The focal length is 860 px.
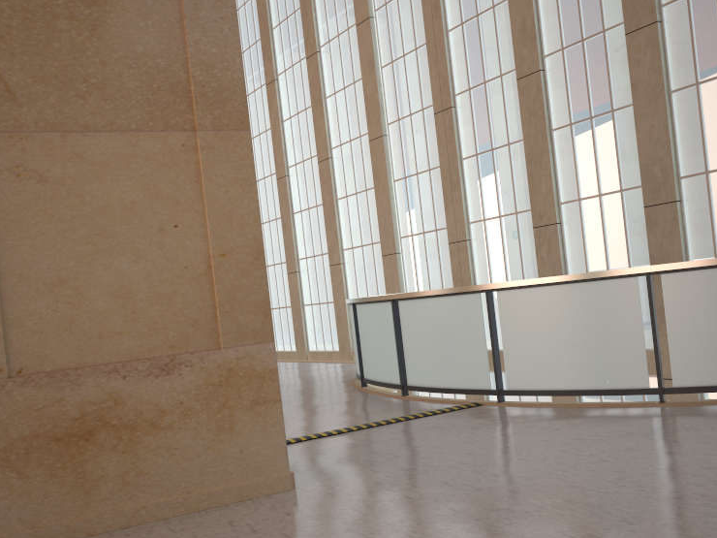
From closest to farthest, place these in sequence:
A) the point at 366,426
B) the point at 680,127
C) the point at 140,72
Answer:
the point at 140,72 < the point at 366,426 < the point at 680,127

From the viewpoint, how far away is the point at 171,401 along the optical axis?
7.74m

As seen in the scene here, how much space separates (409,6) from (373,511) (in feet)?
64.1

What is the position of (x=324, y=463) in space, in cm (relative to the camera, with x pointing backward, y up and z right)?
(-939, -215, -38)

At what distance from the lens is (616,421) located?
10099 millimetres

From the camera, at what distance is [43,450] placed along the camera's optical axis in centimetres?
713

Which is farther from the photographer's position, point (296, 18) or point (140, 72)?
point (296, 18)

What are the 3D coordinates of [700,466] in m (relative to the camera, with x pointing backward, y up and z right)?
(-7.44, -1.71, 2.95)

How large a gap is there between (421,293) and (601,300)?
3.20 metres

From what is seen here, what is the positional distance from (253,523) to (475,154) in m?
16.4

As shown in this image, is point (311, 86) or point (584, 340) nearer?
point (584, 340)

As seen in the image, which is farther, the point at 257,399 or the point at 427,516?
the point at 257,399

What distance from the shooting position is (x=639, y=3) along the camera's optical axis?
57.1 ft

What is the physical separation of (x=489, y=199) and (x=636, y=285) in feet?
36.1

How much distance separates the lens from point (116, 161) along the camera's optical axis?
7.71 metres

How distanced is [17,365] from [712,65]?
13.9 meters

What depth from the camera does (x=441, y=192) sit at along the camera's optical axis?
77.5 ft

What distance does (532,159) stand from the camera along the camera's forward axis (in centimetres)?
2029

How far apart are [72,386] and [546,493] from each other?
4.13m

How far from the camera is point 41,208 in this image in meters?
7.33

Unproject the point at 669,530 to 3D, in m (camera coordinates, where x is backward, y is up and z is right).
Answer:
(-5.74, -1.76, 2.08)

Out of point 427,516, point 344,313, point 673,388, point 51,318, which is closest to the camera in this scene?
point 427,516

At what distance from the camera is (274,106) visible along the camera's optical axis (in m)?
31.5
